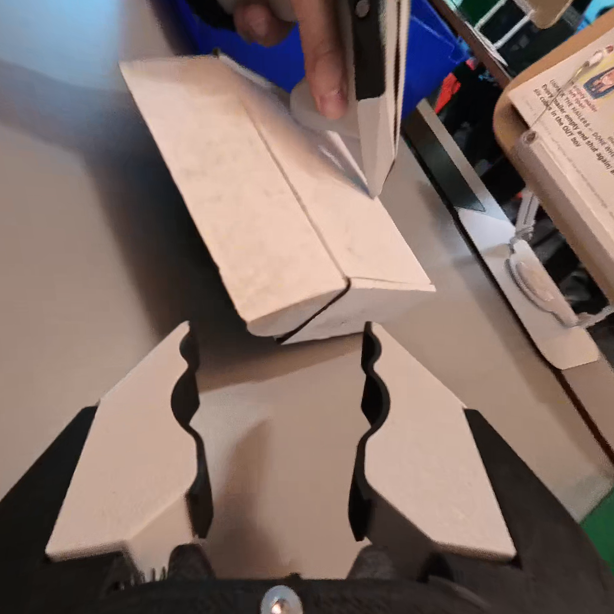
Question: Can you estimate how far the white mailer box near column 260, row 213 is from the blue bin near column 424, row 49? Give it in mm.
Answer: ~353 mm

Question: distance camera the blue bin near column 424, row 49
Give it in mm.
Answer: ~417 mm

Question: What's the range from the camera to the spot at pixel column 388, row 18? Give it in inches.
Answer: ~7.6 in

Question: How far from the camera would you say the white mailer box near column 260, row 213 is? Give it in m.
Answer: ~0.172 m

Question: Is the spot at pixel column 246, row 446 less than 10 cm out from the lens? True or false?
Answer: false

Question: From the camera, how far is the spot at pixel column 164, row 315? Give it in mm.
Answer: ~184 mm

